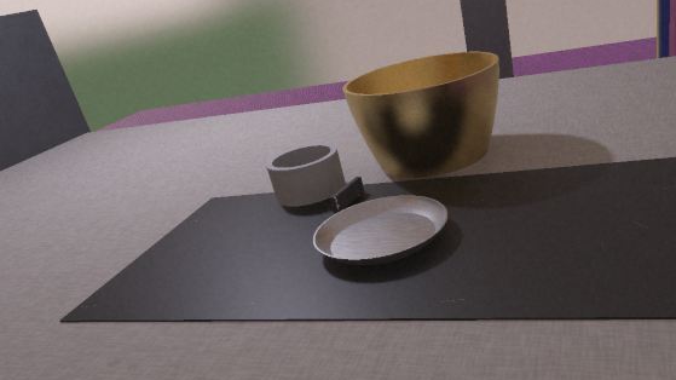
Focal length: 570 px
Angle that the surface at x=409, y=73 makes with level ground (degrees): 83 degrees
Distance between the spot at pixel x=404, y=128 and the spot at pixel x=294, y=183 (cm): 14.8 centimeters
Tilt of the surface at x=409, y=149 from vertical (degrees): 16 degrees
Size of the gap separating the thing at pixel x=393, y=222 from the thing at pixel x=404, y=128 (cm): 8.0 centimeters
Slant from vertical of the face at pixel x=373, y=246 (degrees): 90 degrees
